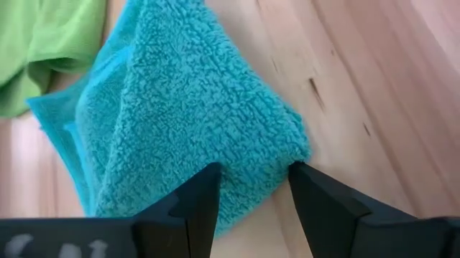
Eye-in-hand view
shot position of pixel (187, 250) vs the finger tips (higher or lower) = lower
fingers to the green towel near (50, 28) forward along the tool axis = 0.110 meters
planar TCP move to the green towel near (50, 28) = left: 0.160 meters, up: 0.071 meters
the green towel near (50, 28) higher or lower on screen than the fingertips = higher
